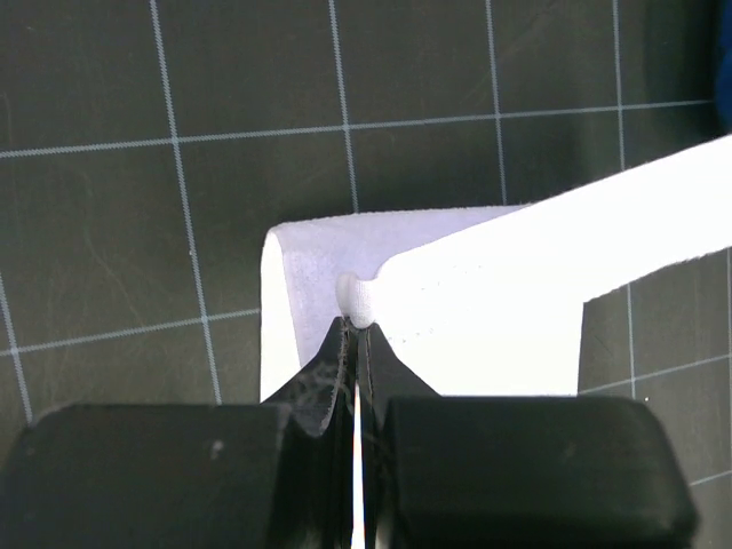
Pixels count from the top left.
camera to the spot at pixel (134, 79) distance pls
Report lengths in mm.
About 255 millimetres from the camera.
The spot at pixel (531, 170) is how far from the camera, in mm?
The camera is 324 millimetres from the spot at pixel (531, 170).
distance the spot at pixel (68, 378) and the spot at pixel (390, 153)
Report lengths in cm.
They're about 24.0 centimetres apart.
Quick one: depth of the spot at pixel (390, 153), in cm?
Roughly 29.7 centimetres.
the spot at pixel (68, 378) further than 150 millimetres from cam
Yes.
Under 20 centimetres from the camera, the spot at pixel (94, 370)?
No.
